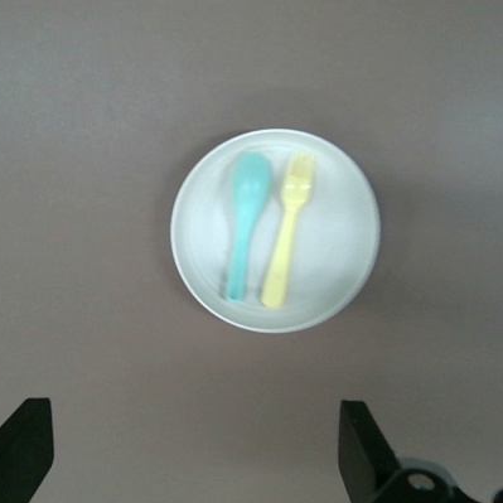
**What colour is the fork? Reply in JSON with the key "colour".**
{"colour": "yellow"}

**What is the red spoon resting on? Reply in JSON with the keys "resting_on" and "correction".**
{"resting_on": "a white plate", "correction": "the spoon is light blue-green, not red"}

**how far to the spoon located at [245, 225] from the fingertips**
About 0.31 m

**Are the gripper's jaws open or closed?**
The gripper's jaws are open.

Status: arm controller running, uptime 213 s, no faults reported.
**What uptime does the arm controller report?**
The arm controller reports an uptime of 213 s.

